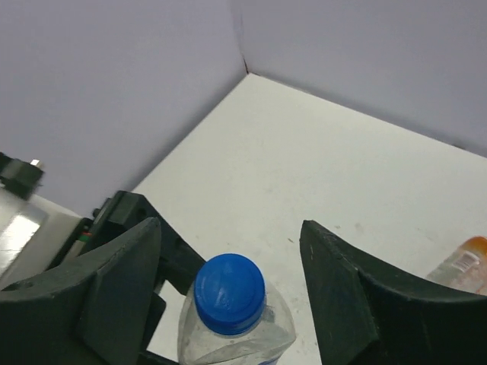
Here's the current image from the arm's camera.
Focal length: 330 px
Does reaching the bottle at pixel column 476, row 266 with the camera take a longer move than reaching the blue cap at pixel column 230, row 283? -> yes
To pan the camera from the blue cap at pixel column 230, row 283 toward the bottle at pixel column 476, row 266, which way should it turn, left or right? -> right
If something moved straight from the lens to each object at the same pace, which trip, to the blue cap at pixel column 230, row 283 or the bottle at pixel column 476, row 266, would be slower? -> the bottle
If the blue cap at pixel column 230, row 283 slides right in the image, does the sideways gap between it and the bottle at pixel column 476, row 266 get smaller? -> yes
